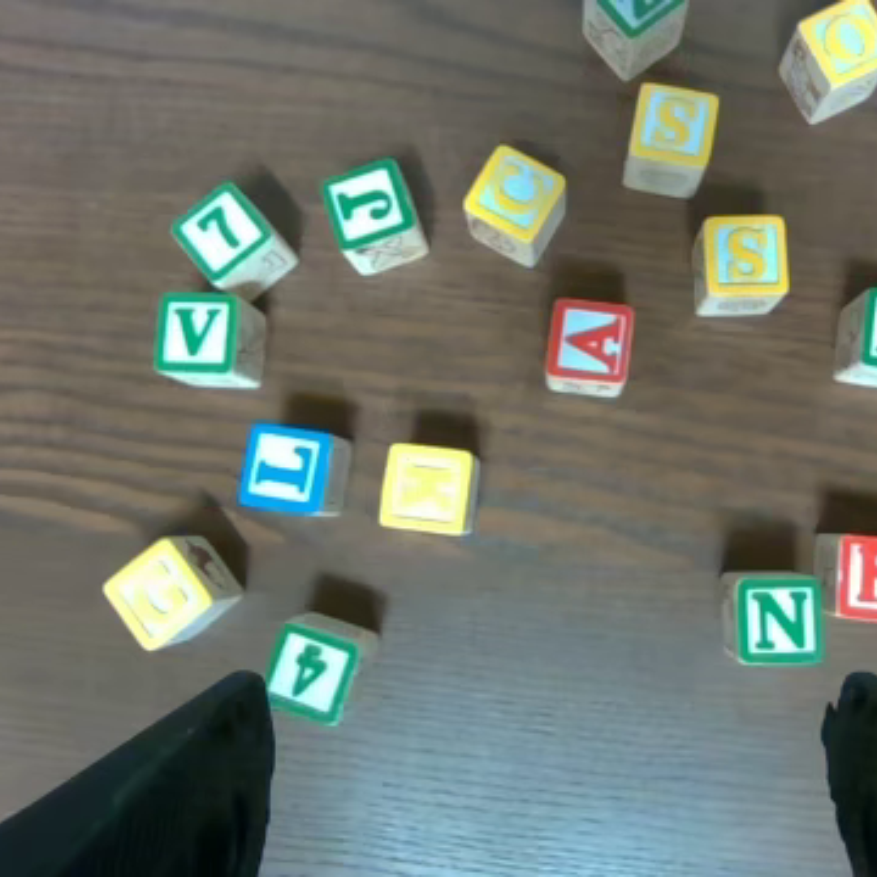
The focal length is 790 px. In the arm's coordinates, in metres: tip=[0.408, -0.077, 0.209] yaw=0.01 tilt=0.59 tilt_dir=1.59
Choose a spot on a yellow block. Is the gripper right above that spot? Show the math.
Yellow block: pixel (427, 486)
Spot straight below the gripper: (543, 601)
Offset right in the image ~ -0.042 m
Offset up in the image ~ 0.042 m
Image right, in the arm's axes = (cos(yaw), sin(yaw)) = (cos(0.01), sin(0.01)) = (1.000, 0.010)
Image up, in the arm's axes = (-sin(yaw), cos(yaw)) = (-0.010, 1.000)
Move = offset right * image right + offset up * image up = -0.042 * (1.000, 0.010) + 0.042 * (-0.010, 1.000) = (-0.042, 0.042) m
Target = tip + move = (0.408, -0.077) + (-0.042, 0.042) = (0.366, -0.035) m
Length of the move = sqrt((-0.042)**2 + 0.042**2) = 0.059 m
Lined up (within 0.02 m)? 0.059 >= 0.02, so no
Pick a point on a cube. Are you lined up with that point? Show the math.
Cube: pixel (174, 588)
Spot straight below the gripper: (543, 601)
Offset right in the image ~ -0.133 m
Offset up in the image ~ 0.004 m
Image right, in the arm's axes = (cos(yaw), sin(yaw)) = (cos(0.01), sin(0.01)) = (1.000, 0.010)
Image up, in the arm's axes = (-sin(yaw), cos(yaw)) = (-0.010, 1.000)
Move = offset right * image right + offset up * image up = -0.133 * (1.000, 0.010) + 0.004 * (-0.010, 1.000) = (-0.133, 0.003) m
Target = tip + move = (0.408, -0.077) + (-0.133, 0.003) = (0.275, -0.074) m
Length of the move = sqrt((-0.133)**2 + 0.003**2) = 0.133 m
Lined up (within 0.02 m)? 0.133 >= 0.02, so no
